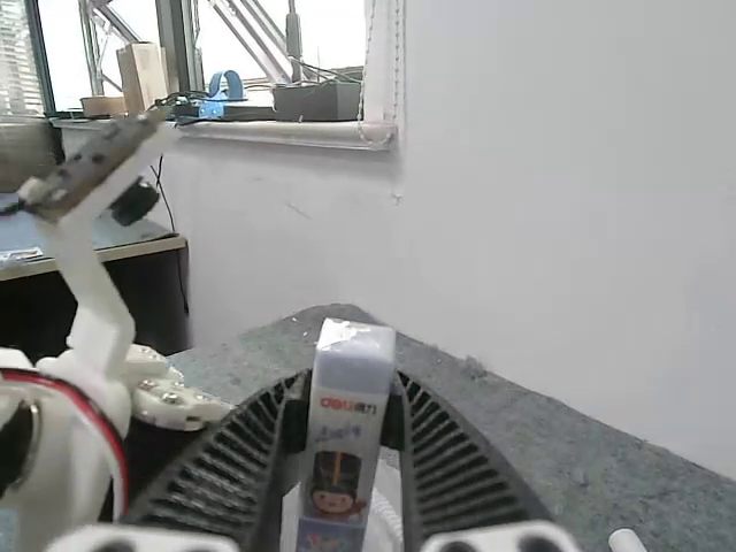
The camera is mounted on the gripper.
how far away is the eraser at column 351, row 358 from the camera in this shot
4.4 inches

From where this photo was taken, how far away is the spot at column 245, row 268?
45.1 inches

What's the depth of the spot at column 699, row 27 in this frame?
16.2 inches

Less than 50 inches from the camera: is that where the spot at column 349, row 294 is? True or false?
True

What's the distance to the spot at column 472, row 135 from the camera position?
23.7 inches

